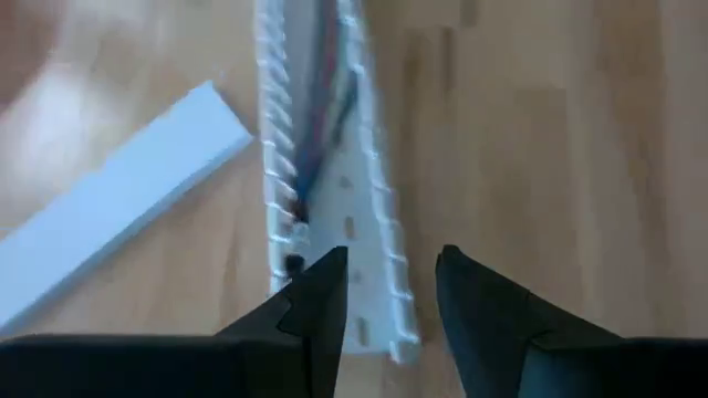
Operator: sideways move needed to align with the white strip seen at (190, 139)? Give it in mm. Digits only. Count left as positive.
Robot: 112
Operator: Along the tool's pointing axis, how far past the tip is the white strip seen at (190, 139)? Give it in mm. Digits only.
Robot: 120
